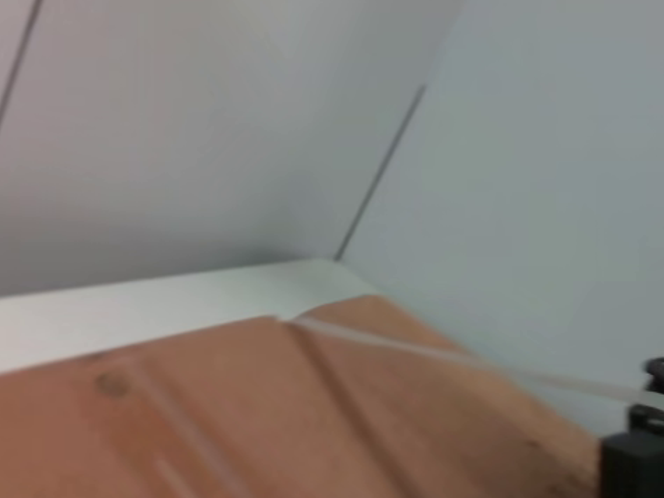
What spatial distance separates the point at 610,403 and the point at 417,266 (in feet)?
0.757

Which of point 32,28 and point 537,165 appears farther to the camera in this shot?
point 537,165

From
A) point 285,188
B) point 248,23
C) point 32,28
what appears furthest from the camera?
point 285,188

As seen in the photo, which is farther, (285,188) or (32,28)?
(285,188)

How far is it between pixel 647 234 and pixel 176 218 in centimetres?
41.1

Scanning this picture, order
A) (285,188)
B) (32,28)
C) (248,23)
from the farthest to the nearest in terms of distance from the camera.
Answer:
(285,188)
(248,23)
(32,28)

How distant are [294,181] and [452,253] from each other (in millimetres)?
172

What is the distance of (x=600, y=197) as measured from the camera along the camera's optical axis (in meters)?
0.748

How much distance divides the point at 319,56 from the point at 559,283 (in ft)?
0.985

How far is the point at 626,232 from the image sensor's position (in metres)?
0.737

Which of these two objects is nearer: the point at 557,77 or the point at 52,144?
the point at 52,144

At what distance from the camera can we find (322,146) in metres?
0.841

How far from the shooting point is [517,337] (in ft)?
2.642

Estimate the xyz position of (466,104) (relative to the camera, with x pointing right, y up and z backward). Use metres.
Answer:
(0.129, 0.140, -0.819)

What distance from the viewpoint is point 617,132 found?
2.414 feet

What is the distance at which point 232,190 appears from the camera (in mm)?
789

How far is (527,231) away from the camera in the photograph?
2.597ft

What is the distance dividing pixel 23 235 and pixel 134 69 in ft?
0.507

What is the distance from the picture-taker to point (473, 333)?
2.734 ft

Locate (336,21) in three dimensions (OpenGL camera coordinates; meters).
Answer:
(0.004, 0.200, -0.754)

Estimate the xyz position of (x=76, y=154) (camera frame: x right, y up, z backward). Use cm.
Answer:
(-19.3, 7.1, -65.9)

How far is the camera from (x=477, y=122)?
81.3 cm

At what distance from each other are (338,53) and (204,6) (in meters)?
0.157
